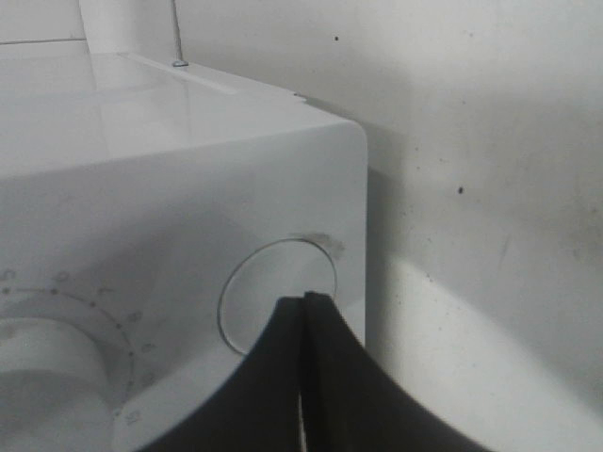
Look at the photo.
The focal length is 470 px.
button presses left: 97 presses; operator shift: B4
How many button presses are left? 97 presses
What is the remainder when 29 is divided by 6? The remainder is 5.
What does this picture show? A dark, pointed gripper is in front of a white boxy device with a round button and a knob, resting on a pale, speckled surface.
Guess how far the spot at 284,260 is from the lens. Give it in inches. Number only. 5
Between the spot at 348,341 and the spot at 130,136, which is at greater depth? spot at 130,136
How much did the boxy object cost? Can't tell from the photo.
